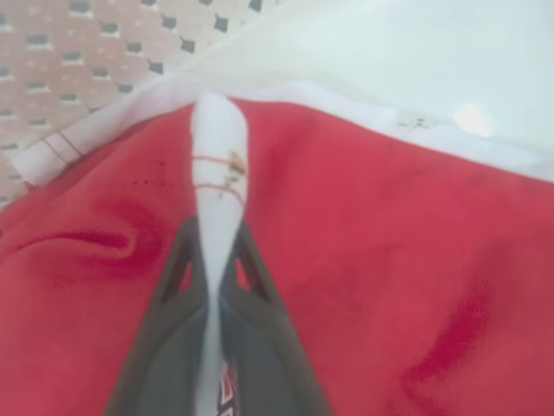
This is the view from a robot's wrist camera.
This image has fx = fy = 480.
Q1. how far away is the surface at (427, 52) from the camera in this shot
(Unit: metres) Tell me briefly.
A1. The surface at (427, 52) appears at a camera distance of 0.178 metres.

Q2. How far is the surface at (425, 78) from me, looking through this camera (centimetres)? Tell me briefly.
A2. The surface at (425, 78) appears at a camera distance of 17.9 centimetres.

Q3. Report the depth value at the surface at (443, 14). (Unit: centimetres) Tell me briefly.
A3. From the viewpoint of this photo, the surface at (443, 14) is 17.4 centimetres away.

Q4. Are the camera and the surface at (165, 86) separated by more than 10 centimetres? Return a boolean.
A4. True

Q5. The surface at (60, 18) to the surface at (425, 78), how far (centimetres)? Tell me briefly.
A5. The surface at (425, 78) lies at a distance from the surface at (60, 18) of about 12.8 centimetres.

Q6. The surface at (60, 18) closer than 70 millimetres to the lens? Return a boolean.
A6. False

